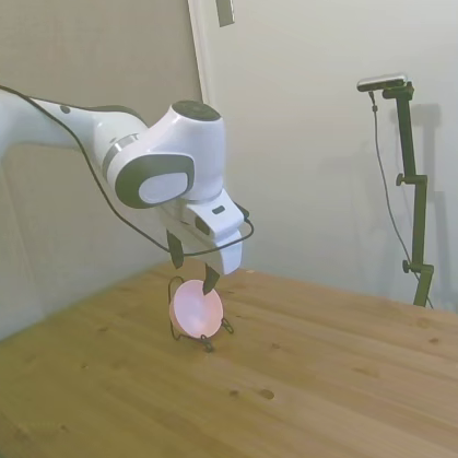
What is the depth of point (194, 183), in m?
0.622
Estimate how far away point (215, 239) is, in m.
0.654
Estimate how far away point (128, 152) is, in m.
0.560
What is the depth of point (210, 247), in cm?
68.9
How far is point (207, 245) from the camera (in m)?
0.693
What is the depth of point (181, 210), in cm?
66.0
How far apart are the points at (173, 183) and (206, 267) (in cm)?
21.1
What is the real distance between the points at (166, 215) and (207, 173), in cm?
17.0
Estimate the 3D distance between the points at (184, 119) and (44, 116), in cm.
18.0
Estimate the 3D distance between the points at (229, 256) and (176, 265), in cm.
18.7
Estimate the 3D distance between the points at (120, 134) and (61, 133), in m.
0.080
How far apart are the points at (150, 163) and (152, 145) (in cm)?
2.6
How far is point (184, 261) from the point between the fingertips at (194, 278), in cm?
4.1
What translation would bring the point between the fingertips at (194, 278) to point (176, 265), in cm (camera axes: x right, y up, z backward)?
-3.4, 2.4, -0.8
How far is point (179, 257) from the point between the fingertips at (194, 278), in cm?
4.8
